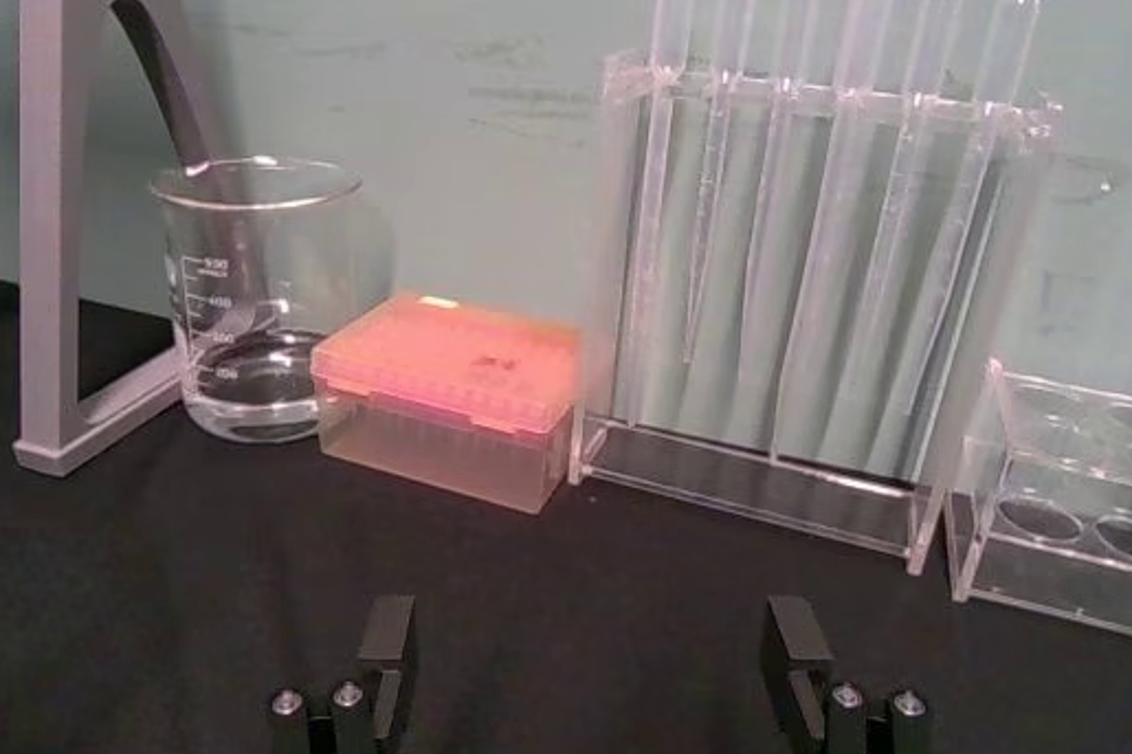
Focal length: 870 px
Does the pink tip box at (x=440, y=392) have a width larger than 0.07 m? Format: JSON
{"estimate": true}
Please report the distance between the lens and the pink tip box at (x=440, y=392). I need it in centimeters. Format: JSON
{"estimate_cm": 37.0}
